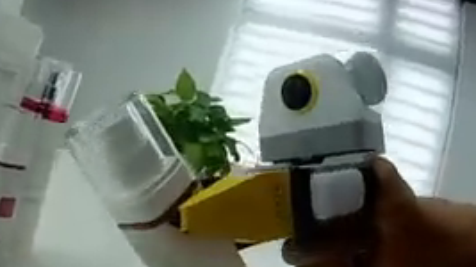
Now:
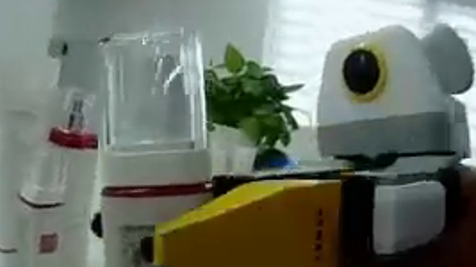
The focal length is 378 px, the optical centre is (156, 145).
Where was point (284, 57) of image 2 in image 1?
[236, 95]
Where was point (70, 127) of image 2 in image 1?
[43, 97]
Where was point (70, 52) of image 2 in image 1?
hidden
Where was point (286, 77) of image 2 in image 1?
[234, 110]
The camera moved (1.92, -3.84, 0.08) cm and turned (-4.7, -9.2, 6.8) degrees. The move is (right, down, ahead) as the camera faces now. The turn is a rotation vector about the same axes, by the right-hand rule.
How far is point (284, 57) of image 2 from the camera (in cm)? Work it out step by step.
Same point in image 1: (236, 95)
Lens distortion: too large to triangulate
Depth by eye ≈ 243.8 cm
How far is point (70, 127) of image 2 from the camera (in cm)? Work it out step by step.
Same point in image 1: (43, 97)
Lens distortion: small
With the camera's turn undone = (43, 97) rotated by (4.7, 9.2, -6.8) degrees = (99, 77)
Disparity in y = 77 - 127 = -50 px
Pixels from centre = 77 - 145 = -68 px
Depth = (focal length × move down - pixels from centre × move ahead) / disparity = (378 × (-3.84) - (-68) × 0.08) / (-50) = (-1451.52 - (-5.44)) / (-50) = -1446.08 / (-50) = 28.9 cm
